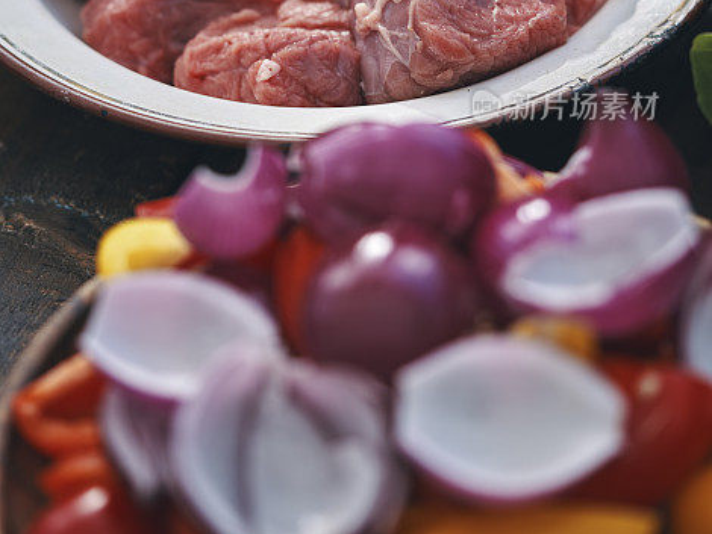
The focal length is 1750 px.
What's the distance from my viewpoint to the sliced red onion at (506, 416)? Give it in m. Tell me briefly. It's about 0.354 m away.
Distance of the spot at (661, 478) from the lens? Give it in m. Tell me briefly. It's 0.356 m away.
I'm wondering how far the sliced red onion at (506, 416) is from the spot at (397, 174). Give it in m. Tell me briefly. Close to 0.063 m.
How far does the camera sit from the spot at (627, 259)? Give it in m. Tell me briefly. Roughly 0.371 m.
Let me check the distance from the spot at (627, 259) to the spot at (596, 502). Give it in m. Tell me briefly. Roughly 0.051 m.
